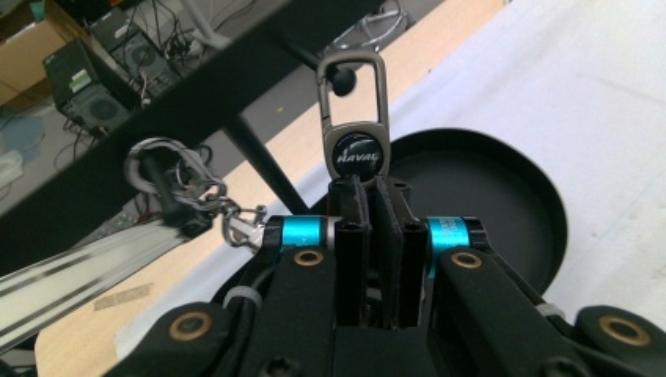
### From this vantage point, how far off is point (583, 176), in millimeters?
256

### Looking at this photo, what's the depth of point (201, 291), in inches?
11.7

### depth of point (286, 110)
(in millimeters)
1337

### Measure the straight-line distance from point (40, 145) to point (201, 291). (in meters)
2.042

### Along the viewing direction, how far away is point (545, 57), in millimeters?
320

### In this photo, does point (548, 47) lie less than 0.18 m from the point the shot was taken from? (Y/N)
N

